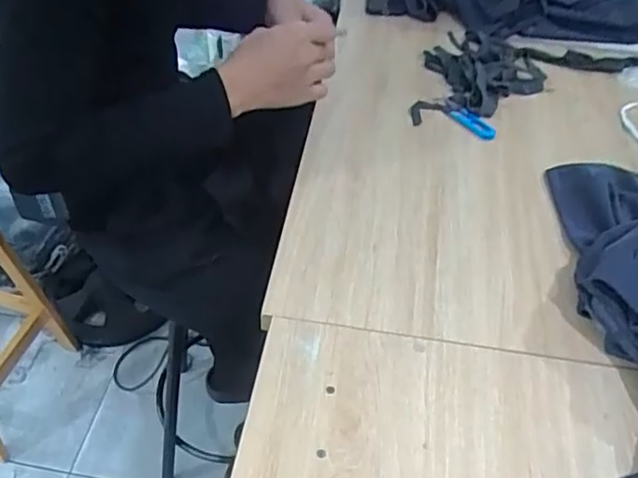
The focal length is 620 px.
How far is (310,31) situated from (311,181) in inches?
7.21

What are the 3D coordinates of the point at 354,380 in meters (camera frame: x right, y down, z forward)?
(0.033, 0.135, 0.592)

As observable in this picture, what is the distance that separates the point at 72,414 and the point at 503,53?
3.858 feet

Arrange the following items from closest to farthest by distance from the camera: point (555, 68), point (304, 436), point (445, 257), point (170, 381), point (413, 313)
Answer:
point (304, 436) → point (413, 313) → point (445, 257) → point (555, 68) → point (170, 381)

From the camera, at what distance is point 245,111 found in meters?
0.730

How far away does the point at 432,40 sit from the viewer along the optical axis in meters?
1.077

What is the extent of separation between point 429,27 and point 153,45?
48.0 centimetres

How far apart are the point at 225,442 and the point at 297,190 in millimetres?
857

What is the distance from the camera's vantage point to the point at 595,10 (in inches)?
43.74

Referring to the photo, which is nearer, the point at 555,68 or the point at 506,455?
the point at 506,455

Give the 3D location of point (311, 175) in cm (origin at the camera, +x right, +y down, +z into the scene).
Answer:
(-1.1, -8.0, 80.4)

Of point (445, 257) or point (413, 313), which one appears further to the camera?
point (445, 257)

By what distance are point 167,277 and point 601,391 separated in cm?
53.2

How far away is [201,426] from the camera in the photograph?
1.442m

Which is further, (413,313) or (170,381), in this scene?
(170,381)

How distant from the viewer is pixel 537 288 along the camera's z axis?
0.699m

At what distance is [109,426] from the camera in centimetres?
136.6

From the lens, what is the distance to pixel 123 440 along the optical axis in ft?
4.425

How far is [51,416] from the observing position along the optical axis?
1386 mm

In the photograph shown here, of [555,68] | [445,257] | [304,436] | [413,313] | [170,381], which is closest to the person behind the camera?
[304,436]

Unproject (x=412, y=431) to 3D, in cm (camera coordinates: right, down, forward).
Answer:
(8.2, 17.1, 55.6)

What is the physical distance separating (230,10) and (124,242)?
375 millimetres

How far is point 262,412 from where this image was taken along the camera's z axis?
21.83 inches
